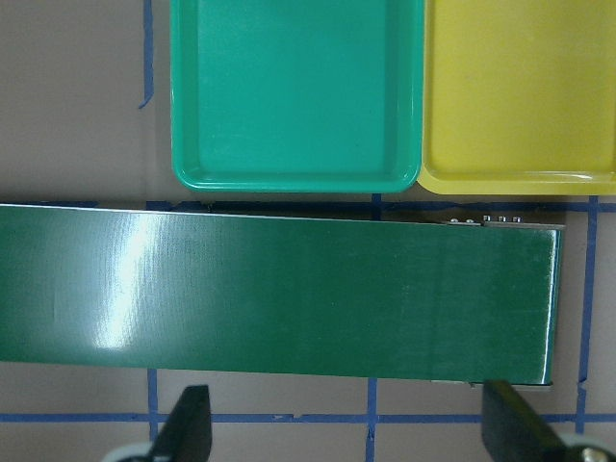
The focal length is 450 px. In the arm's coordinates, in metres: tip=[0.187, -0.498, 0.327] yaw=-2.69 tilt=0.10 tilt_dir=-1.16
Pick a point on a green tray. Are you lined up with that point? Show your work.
Green tray: at (295, 95)
Where the gripper would land: (323, 290)
Gap right in the picture ≈ -0.022 m
Gap up in the picture ≈ 0.197 m
Picture right, in the arm's axes = (cos(yaw), sin(yaw)) = (cos(-2.69), sin(-2.69)) = (-0.900, -0.436)
Picture up, in the arm's axes = (-sin(yaw), cos(yaw)) = (0.436, -0.900)
Move = gap right × picture right + gap up × picture up = -0.022 × (-0.900, -0.436) + 0.197 × (0.436, -0.900) = (0.106, -0.168) m
New position = tip + move = (0.187, -0.498) + (0.106, -0.168) = (0.293, -0.666) m
Distance to move = √(0.106² + (-0.168)²) = 0.199 m
Lined up (within 0.02 m)? 0.199 ≥ 0.02, so no
